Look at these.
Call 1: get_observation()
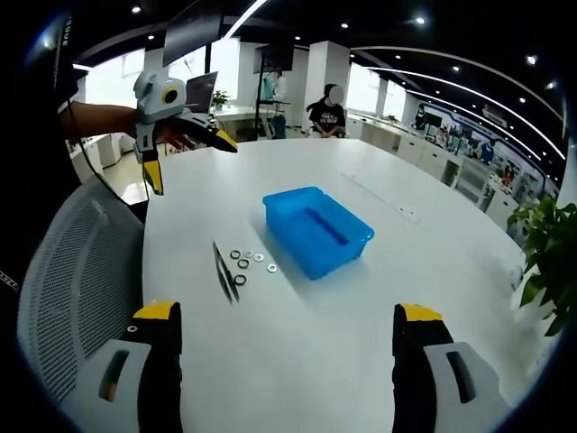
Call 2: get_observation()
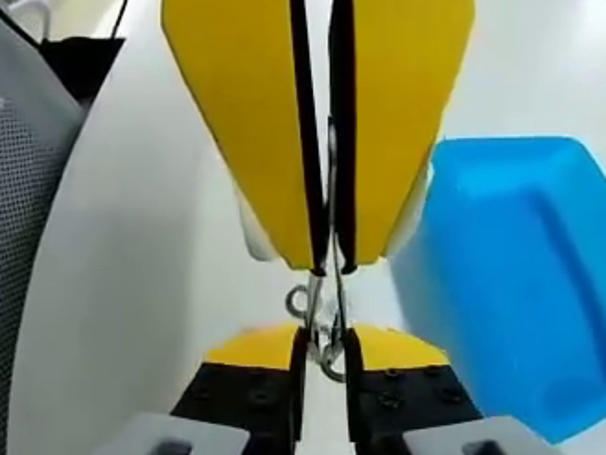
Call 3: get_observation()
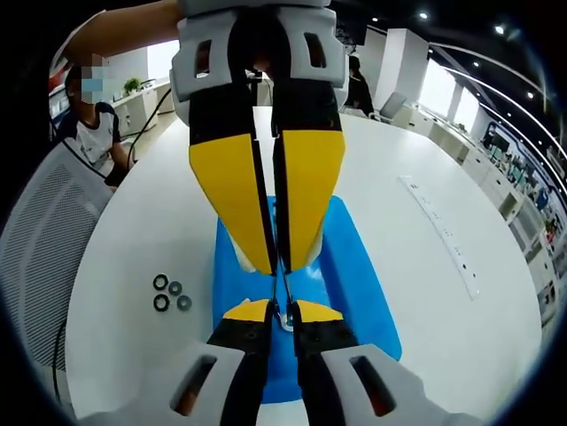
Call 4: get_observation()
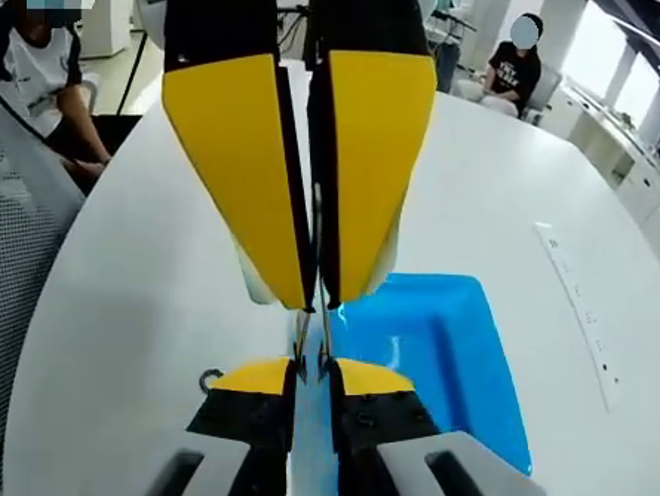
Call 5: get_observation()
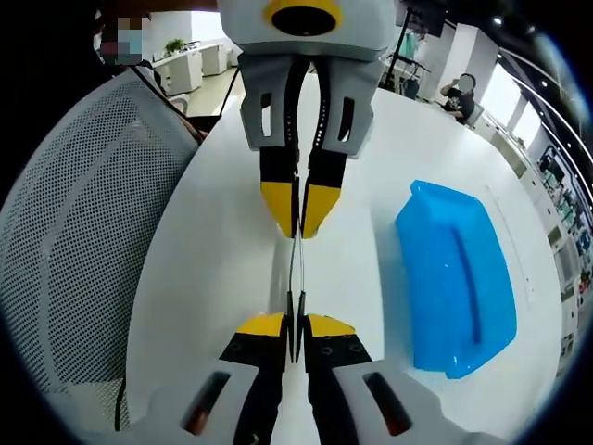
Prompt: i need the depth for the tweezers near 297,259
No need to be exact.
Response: about 159 mm

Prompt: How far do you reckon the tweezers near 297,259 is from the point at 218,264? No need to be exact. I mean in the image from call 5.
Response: about 66 mm

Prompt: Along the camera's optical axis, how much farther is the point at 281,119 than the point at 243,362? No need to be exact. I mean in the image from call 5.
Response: about 43 mm

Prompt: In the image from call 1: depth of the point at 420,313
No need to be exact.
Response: about 80 mm

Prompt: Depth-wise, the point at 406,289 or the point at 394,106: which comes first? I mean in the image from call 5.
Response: the point at 406,289

